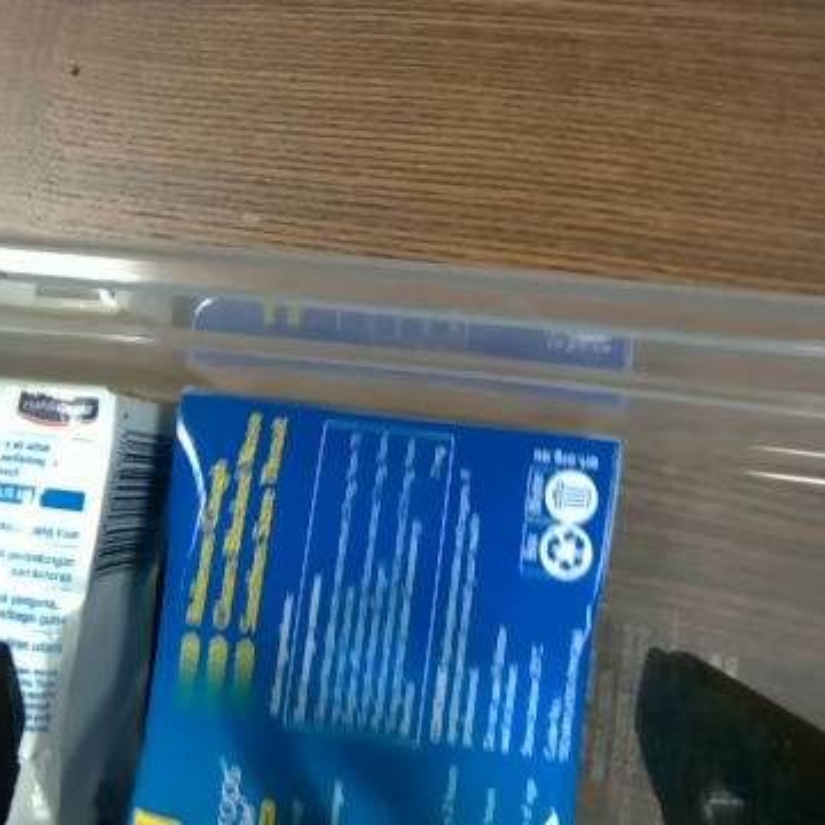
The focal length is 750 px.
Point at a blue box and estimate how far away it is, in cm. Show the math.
Position in the image: (388, 541)
Opposite edges: (164, 607), (587, 657)
Size in the image = √((587 − 164)² + (657 − 607)²) = 426 px
Physical size ≈ 7.3 cm
Distance = focal length × physical size ÷ size in the image = 750 × 7.3 ÷ 426 = 12.9 cm
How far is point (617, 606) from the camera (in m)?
0.156
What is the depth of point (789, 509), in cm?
15.3
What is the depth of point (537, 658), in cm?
12.4
